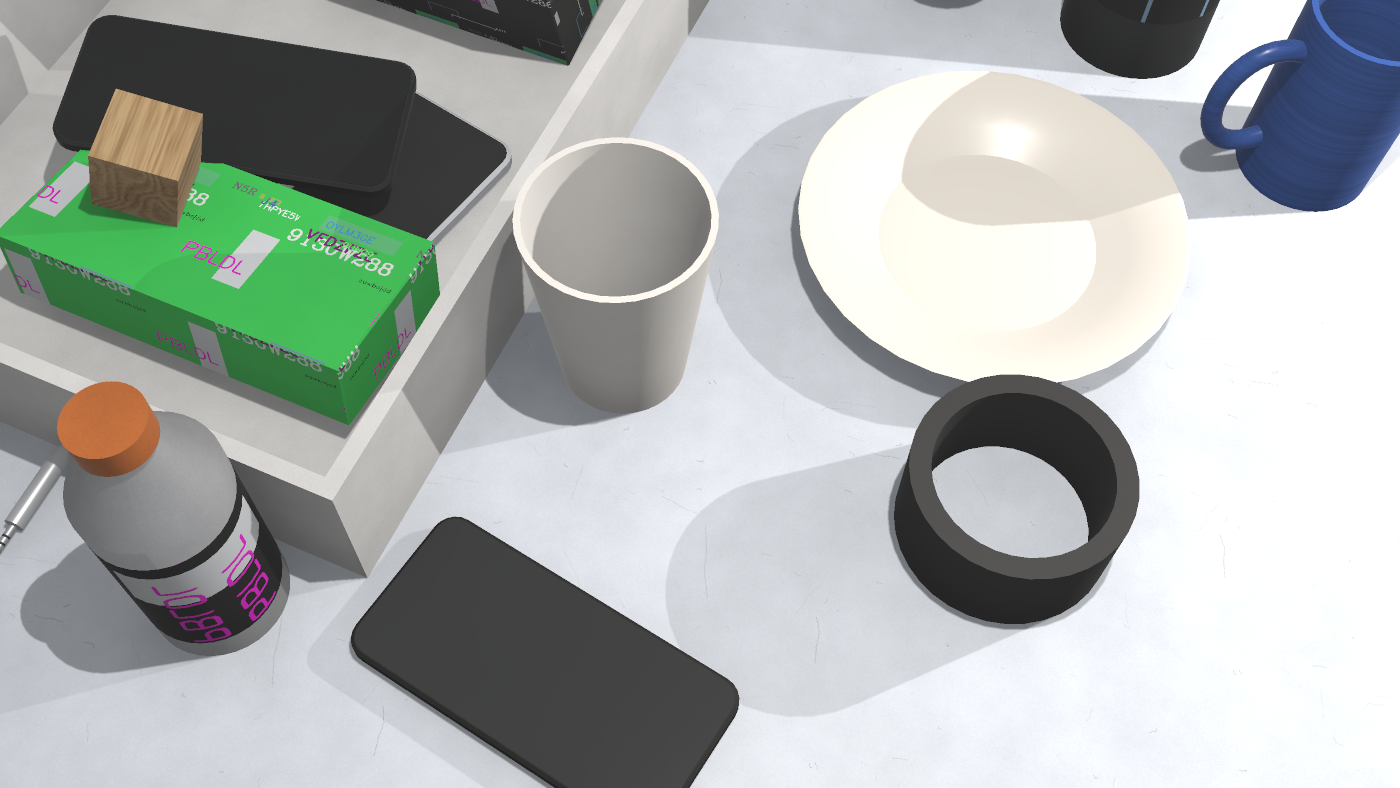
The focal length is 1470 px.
What's the depth of the bottle at (170, 520) in this frame (inches)? Digits only.
=> 20.3
What's the depth of the cup at (617, 248) in this frame (inches)? Digits only.
=> 25.9
What's the depth of the roll of tape at (1045, 436) in this frame (inches)? Digits only.
=> 25.3
What's the depth of the box at (234, 281) in this frame (inches)? Digits only.
=> 25.1
